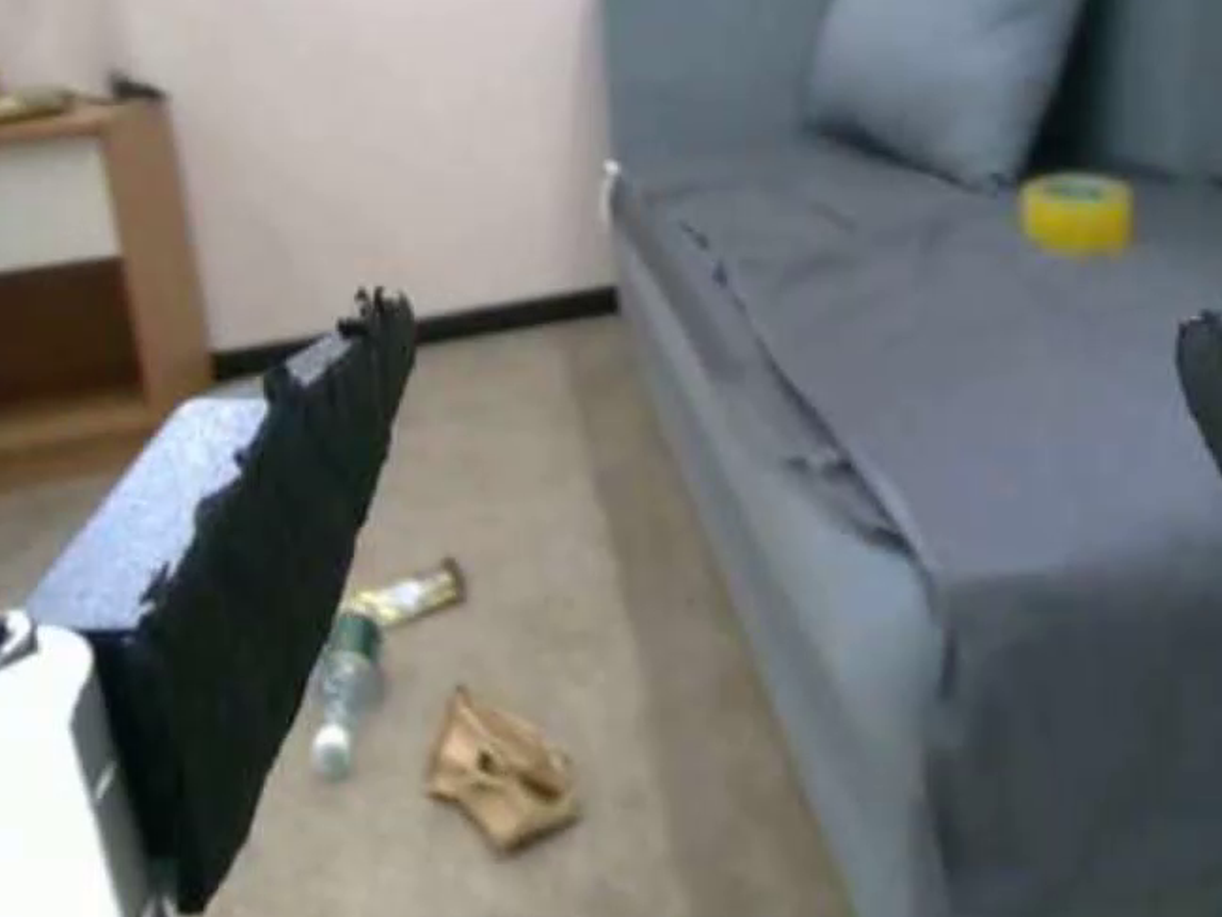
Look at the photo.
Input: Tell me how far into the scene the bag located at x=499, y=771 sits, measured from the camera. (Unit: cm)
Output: 86.4 cm.
